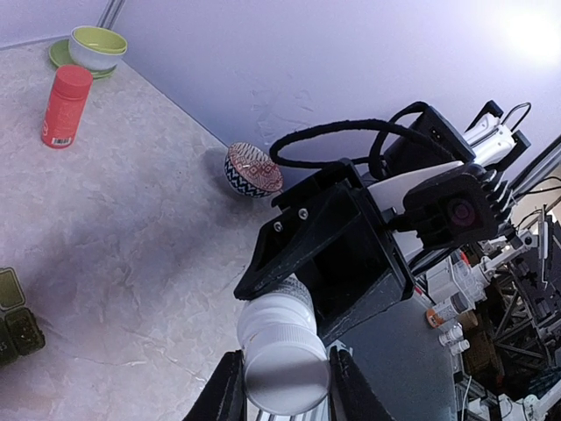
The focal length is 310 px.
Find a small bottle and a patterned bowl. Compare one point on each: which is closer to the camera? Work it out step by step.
Small bottle: pixel (452, 335), depth ≈ 67.6 cm
Patterned bowl: pixel (254, 175), depth ≈ 52.2 cm
Comparison: 52.2 < 67.6
Answer: patterned bowl
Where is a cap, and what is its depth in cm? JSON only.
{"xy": [73, 79], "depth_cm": 29.4}
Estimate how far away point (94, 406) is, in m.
0.206
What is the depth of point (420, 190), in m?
0.142
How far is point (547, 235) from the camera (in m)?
0.502
